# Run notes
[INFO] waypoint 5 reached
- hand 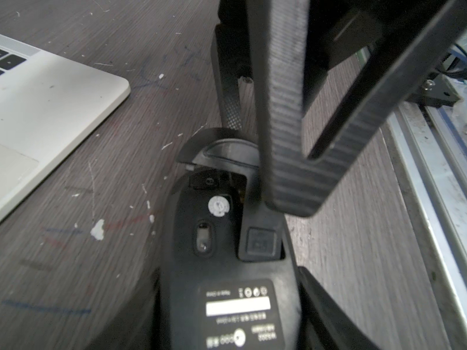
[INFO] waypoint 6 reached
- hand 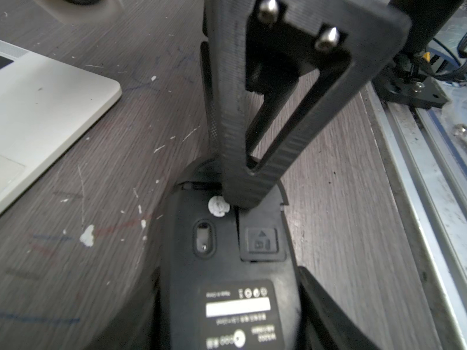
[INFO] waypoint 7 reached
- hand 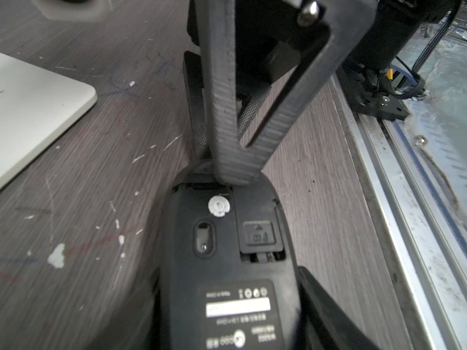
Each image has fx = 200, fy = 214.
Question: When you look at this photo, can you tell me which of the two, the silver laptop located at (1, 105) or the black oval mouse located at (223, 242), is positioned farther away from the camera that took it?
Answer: The silver laptop

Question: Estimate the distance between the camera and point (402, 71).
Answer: 0.262 metres

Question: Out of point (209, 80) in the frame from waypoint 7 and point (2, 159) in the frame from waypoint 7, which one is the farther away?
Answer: Point (2, 159) in the frame from waypoint 7

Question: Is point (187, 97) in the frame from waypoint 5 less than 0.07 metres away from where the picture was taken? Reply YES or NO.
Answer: NO

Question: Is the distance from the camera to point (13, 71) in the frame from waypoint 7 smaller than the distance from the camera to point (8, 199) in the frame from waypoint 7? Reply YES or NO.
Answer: NO

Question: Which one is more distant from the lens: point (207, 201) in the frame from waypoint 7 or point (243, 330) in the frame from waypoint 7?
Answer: Point (207, 201) in the frame from waypoint 7

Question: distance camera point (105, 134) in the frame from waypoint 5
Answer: 0.138 metres

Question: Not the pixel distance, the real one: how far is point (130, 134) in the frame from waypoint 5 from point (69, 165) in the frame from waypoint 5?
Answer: 0.042 metres

